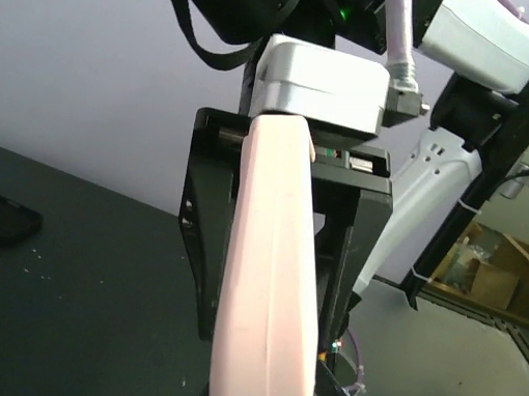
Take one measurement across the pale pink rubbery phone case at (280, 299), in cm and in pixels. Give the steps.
True size ~ 1.4 cm
Endpoints: (219, 301), (315, 299)
Size in pixels = sqrt((315 - 219)**2 + (301 - 299)**2) = 96 px
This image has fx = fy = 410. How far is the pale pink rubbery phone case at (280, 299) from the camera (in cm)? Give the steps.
Distance from the camera = focal length * true size / size in pixels = 410 * 1.4 / 96 = 6.0 cm
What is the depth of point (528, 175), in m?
0.690
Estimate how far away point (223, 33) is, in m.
0.215
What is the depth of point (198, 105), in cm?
69.9
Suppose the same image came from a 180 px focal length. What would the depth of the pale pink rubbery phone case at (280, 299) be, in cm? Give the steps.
Distance from the camera = focal length * true size / size in pixels = 180 * 1.4 / 96 = 2.6 cm
